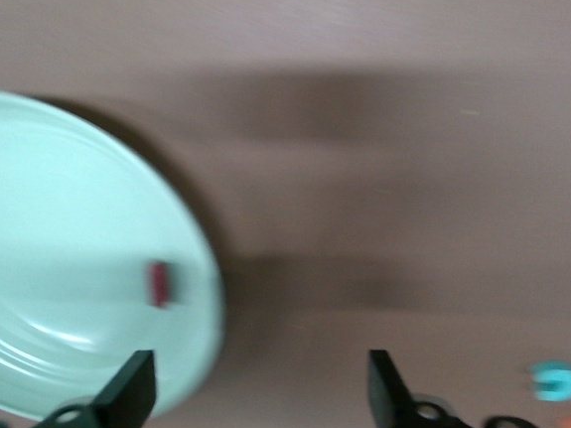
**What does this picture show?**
A blurry close view from a robot's gripper shows a pale mint plate with a small red object on it, resting on a brownish surface, with black gripper fingers at the bottom and a small turquoise object at the lower right.

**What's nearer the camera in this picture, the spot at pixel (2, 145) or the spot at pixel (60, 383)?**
spot at pixel (2, 145)

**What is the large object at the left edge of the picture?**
It is a round, pale mint-green plate.

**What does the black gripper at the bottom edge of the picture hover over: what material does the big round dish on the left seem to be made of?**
It seems to be made of smooth, shiny plastic.

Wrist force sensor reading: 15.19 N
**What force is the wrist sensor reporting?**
The wrist sensor is reporting 15.19 N.

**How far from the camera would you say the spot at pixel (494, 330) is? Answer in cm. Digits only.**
21.6

